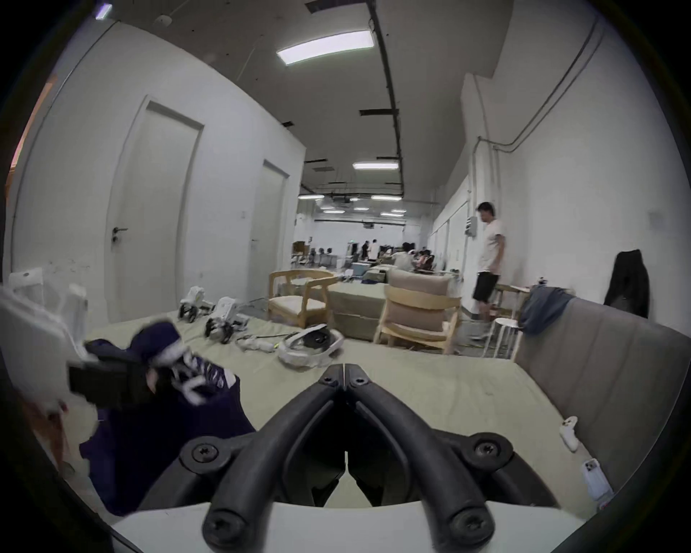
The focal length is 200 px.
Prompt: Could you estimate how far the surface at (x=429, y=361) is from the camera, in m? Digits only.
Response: 0.815

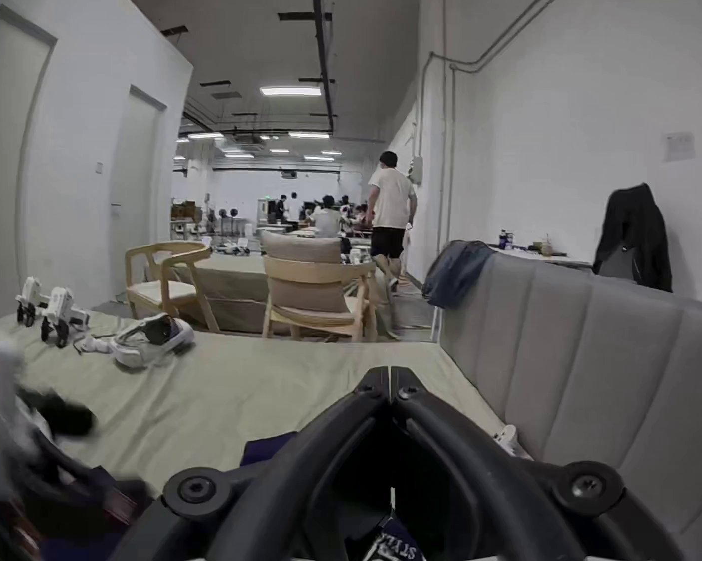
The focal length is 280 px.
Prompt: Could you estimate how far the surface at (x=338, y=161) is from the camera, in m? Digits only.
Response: 7.417

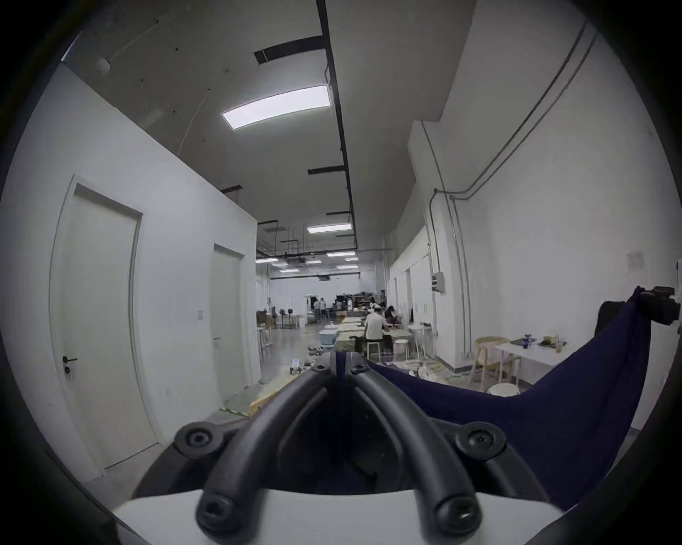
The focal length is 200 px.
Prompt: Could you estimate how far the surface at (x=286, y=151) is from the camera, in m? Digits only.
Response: 4.539

